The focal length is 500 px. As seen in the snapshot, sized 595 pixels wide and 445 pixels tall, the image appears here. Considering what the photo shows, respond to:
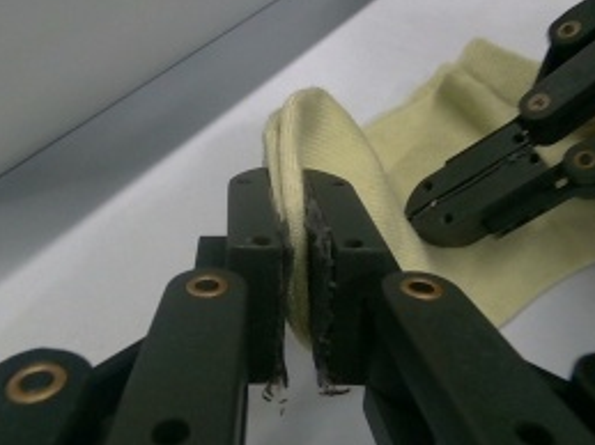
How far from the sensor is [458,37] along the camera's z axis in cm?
23.4

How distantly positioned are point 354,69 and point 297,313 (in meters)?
0.140

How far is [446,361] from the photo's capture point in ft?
0.204

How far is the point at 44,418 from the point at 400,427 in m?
0.049

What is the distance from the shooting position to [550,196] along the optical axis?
147 millimetres

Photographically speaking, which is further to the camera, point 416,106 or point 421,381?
point 416,106

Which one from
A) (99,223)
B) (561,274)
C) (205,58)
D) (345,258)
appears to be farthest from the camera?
(205,58)

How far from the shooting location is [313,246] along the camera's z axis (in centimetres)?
9.3

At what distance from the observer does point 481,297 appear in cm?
15.7

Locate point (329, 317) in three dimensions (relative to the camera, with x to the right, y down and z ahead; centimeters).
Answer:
(0.5, 1.6, 8.6)

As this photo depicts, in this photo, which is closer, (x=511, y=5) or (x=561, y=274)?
(x=561, y=274)

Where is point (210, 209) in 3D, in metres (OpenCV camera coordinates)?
(-0.028, -0.004, 0.159)

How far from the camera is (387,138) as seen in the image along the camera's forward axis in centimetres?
19.1

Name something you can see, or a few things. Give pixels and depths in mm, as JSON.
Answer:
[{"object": "sock", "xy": [398, 141], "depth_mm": 191}]

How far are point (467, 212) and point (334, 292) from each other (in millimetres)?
76

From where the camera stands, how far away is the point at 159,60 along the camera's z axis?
0.173 meters

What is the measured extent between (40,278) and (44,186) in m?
0.032

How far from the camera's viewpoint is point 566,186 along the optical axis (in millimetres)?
145
